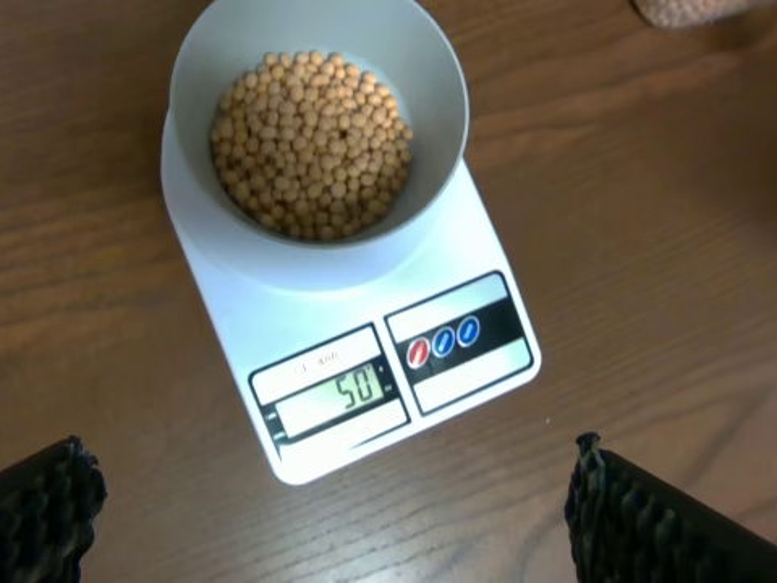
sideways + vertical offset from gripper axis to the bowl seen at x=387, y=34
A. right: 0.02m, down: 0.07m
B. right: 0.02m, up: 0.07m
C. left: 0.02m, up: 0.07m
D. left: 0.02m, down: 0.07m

B

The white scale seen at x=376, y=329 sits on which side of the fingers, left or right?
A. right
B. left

A

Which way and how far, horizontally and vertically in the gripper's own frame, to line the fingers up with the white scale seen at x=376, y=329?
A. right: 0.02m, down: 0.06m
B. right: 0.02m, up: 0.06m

A

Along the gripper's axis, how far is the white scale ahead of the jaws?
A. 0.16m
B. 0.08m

A

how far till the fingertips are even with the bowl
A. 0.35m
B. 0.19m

B

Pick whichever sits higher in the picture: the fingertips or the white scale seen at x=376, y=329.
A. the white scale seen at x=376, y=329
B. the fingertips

A

